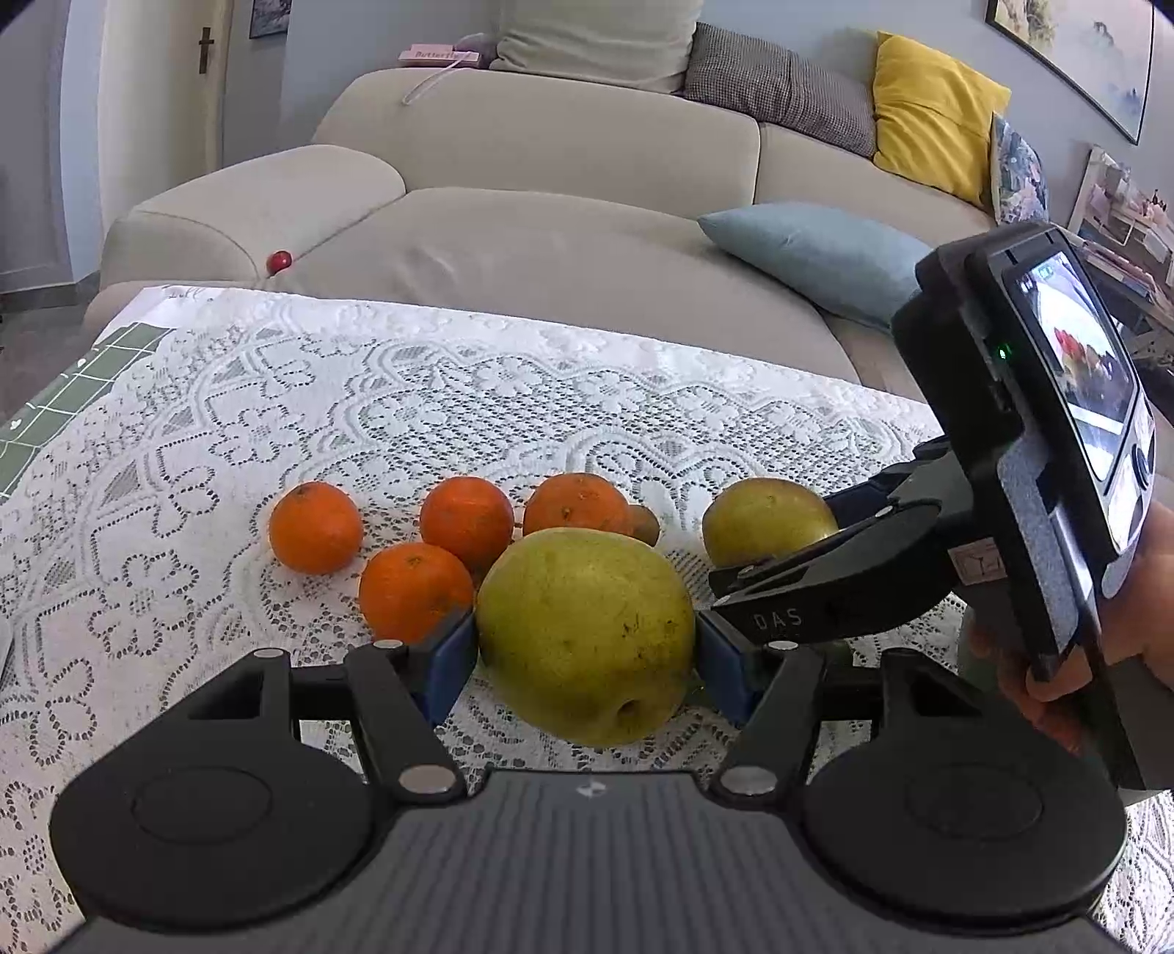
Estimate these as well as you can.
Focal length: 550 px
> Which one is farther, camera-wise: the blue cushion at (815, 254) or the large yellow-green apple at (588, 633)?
the blue cushion
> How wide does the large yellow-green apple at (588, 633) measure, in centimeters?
5.3 cm
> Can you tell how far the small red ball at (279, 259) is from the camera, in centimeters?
57.0 cm
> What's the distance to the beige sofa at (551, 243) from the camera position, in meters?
0.647 m
